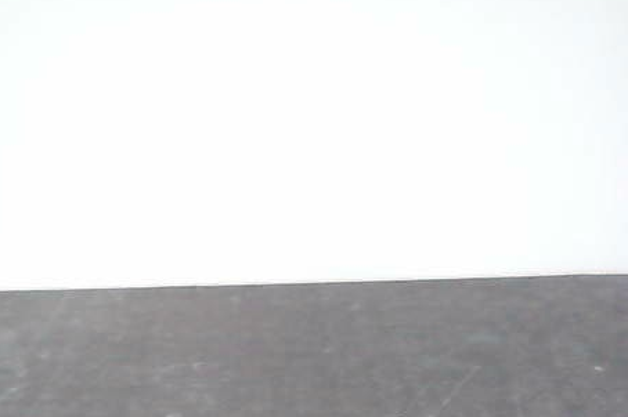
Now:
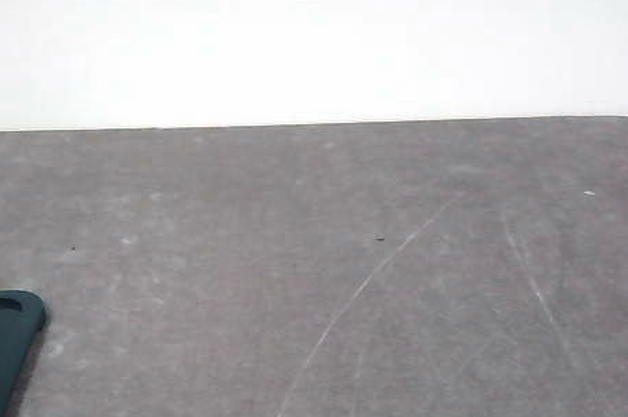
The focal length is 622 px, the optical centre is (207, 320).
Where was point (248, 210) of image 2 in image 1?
[280, 383]
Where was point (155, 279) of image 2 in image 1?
out of view
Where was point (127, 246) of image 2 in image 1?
out of view
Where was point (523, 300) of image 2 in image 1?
out of view
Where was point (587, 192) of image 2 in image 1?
[597, 368]
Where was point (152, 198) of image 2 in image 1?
[194, 368]
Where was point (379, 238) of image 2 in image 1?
out of view
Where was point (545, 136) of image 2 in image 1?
[558, 298]
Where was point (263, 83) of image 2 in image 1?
[293, 249]
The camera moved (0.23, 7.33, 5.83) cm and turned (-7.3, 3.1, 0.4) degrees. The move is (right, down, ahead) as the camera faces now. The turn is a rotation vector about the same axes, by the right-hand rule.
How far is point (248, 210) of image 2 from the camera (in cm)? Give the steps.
Same point in image 1: (280, 383)
Lens distortion: small
Corrected for the turn = (280, 383) rotated by (7.3, -3.1, -0.4) degrees = (246, 303)
Parallax in y = 303 − 210 = 93 px
Pixels from centre = 303 − 320 = -17 px
Depth = (focal length × move down − pixels from centre × move ahead) ÷ parallax = (622 × 7.33 − (-17) × 5.83) ÷ 93 = (4559.26 − (-99.11)) ÷ 93 = 4658.37 ÷ 93 = 50.1 cm
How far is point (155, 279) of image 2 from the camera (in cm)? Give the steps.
Same point in image 1: out of view, so can't triangulate
Depth by eye ≈ 41.1 cm
